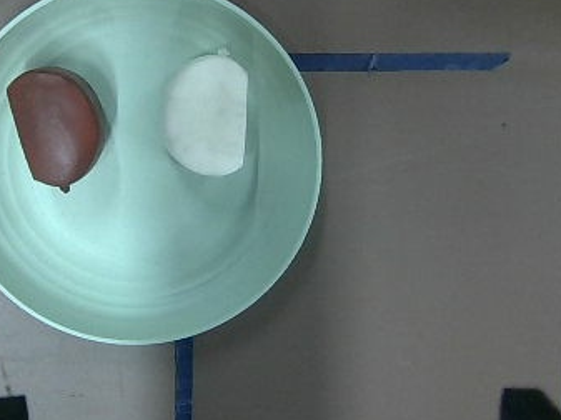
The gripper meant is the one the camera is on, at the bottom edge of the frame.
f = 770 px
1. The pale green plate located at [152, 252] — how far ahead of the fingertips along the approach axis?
About 28.1 cm.
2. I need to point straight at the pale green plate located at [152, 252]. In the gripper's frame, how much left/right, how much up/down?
Left 4.2 cm, then down 4.0 cm.
